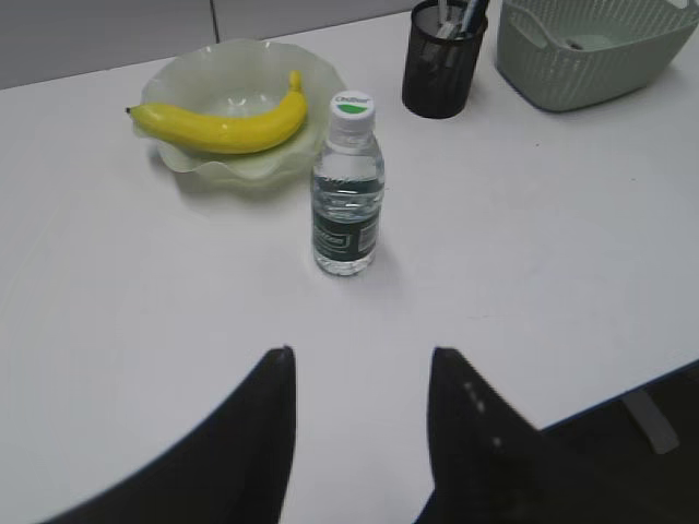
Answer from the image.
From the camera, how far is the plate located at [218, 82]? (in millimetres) It's roughly 607 mm from the lens.
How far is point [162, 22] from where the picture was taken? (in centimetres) Depth: 64.5 cm.
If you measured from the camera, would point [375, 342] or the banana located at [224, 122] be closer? Point [375, 342], by the look of it.
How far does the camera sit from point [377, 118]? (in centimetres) Point [377, 118] sits about 61.7 cm away.
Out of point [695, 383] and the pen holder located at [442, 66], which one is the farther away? Point [695, 383] lies farther out.
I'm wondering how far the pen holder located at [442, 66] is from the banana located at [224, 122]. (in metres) They're about 0.235 m apart.
